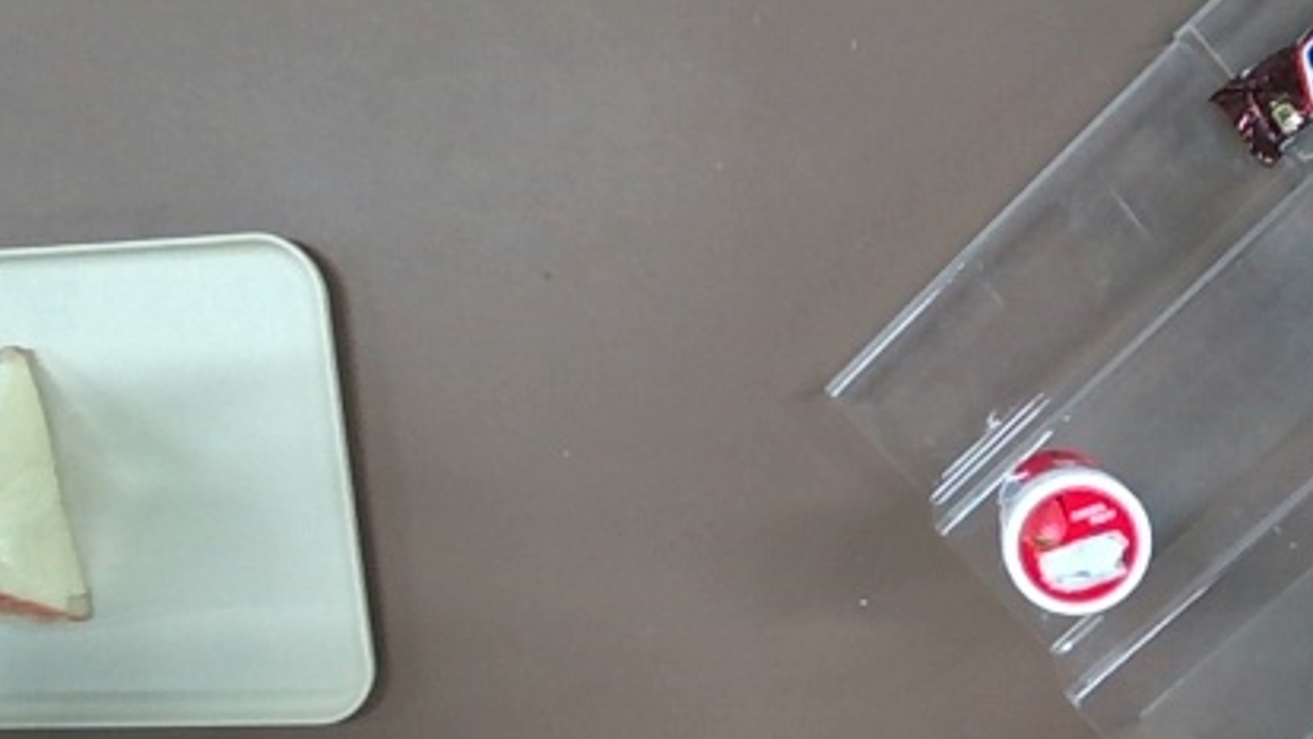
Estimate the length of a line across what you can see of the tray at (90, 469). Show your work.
Real size ≈ 24.7 cm
Opposite edges: (88, 247), (93, 729)
Apparent size = √((93 − 88)² + (729 − 247)²) = 482 px
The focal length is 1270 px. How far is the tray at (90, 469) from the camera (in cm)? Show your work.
Depth = focal length × real size ÷ apparent size = 1270 × 24.7 ÷ 482 = 65.1 cm
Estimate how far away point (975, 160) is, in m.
0.57
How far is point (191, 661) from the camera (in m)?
0.65
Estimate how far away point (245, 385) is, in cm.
61.5
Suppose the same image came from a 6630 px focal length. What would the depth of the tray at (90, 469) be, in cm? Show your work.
Depth = focal length × real size ÷ apparent size = 6630 × 24.7 ÷ 482 = 339.8 cm
